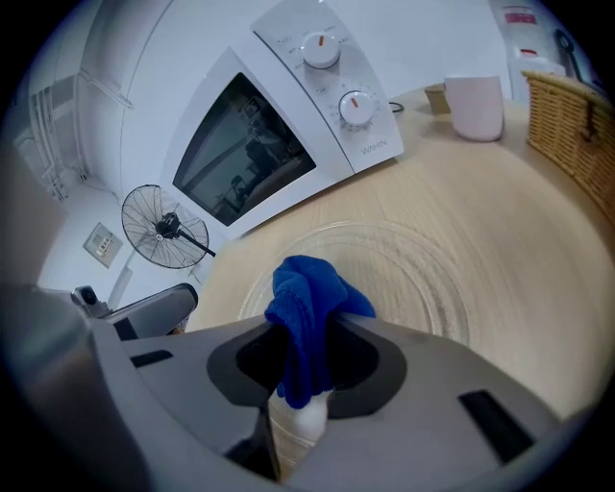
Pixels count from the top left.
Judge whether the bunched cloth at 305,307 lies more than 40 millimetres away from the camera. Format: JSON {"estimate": true}
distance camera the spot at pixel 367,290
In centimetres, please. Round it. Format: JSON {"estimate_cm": 12}
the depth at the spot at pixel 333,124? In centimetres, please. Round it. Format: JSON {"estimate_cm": 15}
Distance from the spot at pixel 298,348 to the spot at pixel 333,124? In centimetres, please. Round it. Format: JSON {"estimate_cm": 23}
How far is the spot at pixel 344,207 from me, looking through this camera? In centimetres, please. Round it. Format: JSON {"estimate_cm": 20}
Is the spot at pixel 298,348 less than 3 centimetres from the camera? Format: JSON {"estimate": false}
